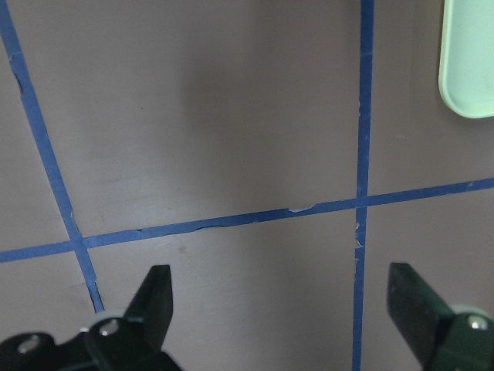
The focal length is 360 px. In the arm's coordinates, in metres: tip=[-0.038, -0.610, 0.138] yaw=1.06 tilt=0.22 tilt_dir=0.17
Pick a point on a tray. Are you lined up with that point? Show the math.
Tray: at (470, 62)
Spot straight below the gripper: (247, 170)
Offset right in the image ≈ 0.173 m
Offset up in the image ≈ 0.076 m
Image right, in the arm's axes = (cos(yaw), sin(yaw)) = (cos(1.06), sin(1.06)) = (0.489, 0.872)
Image up, in the arm's axes = (-sin(yaw), cos(yaw)) = (-0.872, 0.489)
Move = offset right × image right + offset up × image up = 0.173 × (0.489, 0.872) + 0.076 × (-0.872, 0.489) = (0.018, 0.188) m
Goal = tip + move = (-0.038, -0.610) + (0.018, 0.188) = (-0.020, -0.422) m
Length of the move = √(0.018² + 0.188²) = 0.189 m
Lined up (within 0.02 m)? 0.189 ≥ 0.02, so no
